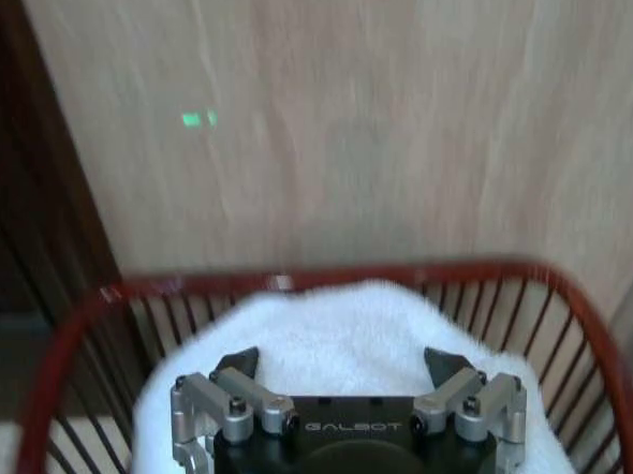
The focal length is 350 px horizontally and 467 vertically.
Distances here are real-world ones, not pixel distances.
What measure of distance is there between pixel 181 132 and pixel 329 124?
103mm

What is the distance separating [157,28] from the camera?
21.5cm

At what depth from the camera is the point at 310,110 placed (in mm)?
239

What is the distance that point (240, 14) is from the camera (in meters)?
0.21

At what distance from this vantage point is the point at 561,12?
8.20 inches

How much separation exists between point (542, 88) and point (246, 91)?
0.648 ft

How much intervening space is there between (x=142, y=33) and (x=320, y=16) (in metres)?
0.11

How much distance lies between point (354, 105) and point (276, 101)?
5.3 cm

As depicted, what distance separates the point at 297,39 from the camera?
0.22 metres

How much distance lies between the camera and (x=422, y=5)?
20.9cm

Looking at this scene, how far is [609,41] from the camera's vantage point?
21.5cm

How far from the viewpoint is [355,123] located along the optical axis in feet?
0.80

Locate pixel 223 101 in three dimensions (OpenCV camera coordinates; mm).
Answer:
(-62, -68, 235)

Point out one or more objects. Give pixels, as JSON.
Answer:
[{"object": "white towel", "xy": [353, 339]}]

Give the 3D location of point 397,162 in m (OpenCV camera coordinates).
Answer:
(0.060, -0.041, 0.255)
